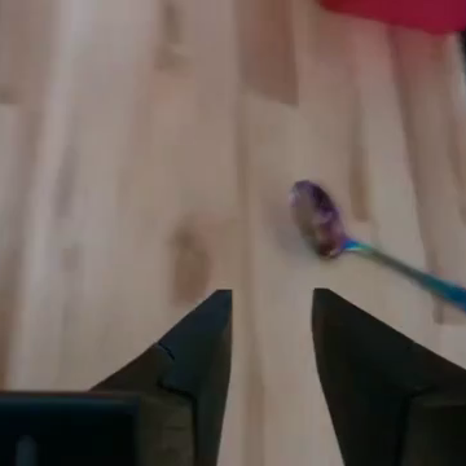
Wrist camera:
How far are the fingers' ends from the handle @ (465, 298)?
(A) 20.2 cm
(B) 36.8 cm
A
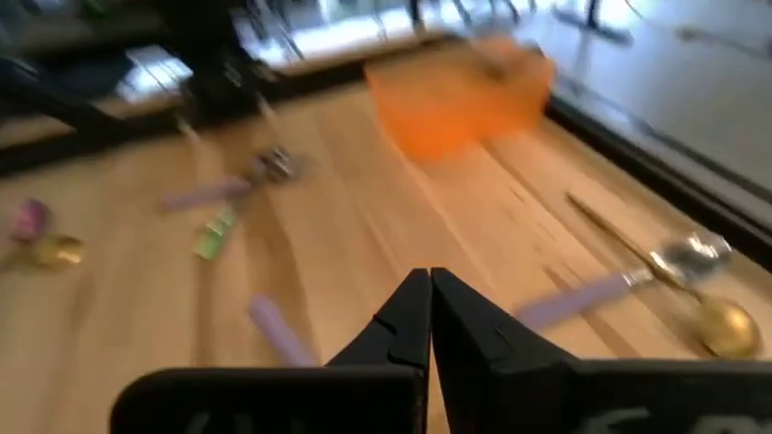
How far are the fingers' ends from the slender gold metal spoon @ (727, 332)?
(A) 43.2 cm
(B) 14.3 cm
(C) 8.2 cm
(D) 24.9 cm
D
